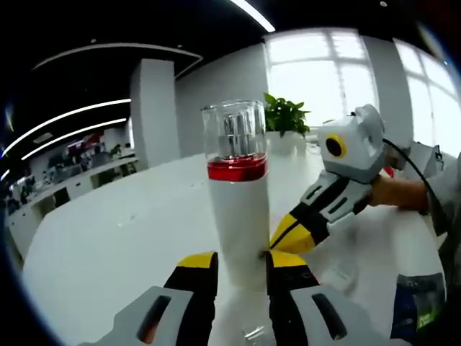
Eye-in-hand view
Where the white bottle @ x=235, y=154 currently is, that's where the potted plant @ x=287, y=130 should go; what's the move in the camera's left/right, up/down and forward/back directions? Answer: Left 27.8 centimetres, then down 27.6 centimetres, then back 71.3 centimetres
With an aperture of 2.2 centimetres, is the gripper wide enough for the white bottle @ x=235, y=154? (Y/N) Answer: N
